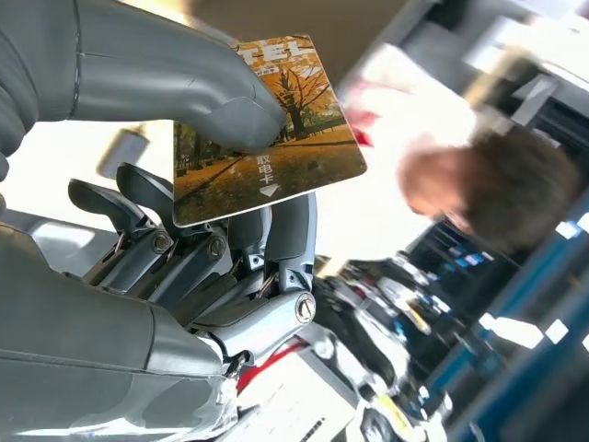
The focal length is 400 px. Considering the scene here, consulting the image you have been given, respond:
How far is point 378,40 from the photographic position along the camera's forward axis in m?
0.321

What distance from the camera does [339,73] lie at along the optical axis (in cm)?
32.7

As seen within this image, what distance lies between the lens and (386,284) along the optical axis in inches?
178.79

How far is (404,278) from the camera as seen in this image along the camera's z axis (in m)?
4.557
